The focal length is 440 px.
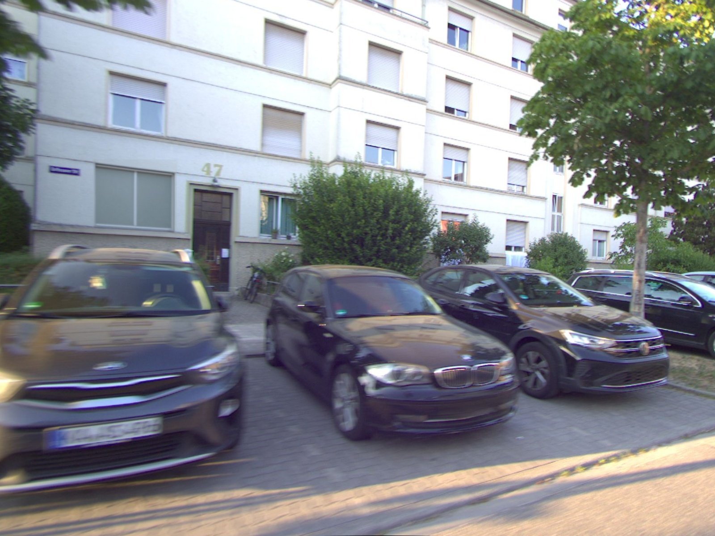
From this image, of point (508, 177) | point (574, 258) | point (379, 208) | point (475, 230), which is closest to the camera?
point (379, 208)

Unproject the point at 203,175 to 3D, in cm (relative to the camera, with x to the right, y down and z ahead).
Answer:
(-525, -305, 1539)

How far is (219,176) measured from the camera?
51.3 feet

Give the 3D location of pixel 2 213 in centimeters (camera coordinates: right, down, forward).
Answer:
(-1167, -171, 1520)

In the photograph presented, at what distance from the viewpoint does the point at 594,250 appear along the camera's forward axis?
84.3ft

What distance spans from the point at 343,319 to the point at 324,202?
9435 millimetres

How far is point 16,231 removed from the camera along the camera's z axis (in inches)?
619

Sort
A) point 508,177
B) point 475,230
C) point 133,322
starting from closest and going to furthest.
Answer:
point 133,322, point 475,230, point 508,177

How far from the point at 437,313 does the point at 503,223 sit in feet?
62.0

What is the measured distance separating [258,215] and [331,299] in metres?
12.0

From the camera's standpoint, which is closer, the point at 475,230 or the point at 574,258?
the point at 475,230

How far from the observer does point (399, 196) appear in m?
13.3

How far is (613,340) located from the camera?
4.63 meters

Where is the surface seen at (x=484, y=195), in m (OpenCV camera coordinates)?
(6.26, -3.42, 21.30)

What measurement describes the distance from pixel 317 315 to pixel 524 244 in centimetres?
2030

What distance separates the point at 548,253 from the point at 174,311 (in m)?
18.8

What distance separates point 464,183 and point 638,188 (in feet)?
45.8

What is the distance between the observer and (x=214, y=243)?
52.6ft

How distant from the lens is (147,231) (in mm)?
14636

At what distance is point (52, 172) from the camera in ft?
44.3

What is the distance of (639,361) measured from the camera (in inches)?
182

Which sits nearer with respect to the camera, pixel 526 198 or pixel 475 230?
pixel 475 230

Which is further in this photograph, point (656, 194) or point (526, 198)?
point (526, 198)
